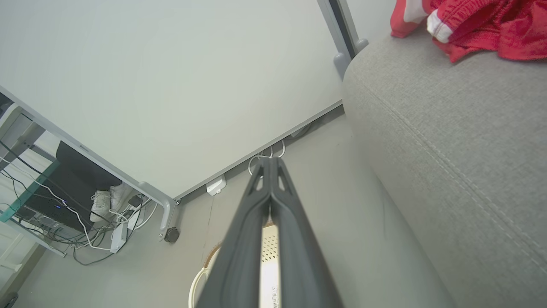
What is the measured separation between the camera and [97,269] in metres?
1.158

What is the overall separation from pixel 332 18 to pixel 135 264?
131.6cm

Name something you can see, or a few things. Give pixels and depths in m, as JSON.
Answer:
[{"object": "clothing", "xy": [470, 21], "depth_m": 0.211}]

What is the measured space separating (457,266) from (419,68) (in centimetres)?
23.4

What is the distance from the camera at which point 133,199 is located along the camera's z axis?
1370mm

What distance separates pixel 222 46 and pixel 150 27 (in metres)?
0.203

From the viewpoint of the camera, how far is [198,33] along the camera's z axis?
23.99 inches

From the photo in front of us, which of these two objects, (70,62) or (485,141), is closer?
(485,141)

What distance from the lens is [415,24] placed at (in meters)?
0.295

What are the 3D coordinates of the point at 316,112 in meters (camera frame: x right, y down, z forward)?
(0.174, -0.159, 0.818)

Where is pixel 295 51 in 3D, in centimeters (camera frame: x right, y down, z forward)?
(7.6, -32.7, 66.8)

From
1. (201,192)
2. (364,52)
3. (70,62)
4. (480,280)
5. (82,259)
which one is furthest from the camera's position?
(82,259)

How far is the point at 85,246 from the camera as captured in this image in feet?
4.806

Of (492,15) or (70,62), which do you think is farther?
(70,62)

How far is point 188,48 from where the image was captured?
631 millimetres

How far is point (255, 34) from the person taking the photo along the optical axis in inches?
24.66

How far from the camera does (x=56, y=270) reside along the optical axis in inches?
59.12

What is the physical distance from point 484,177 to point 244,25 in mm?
648
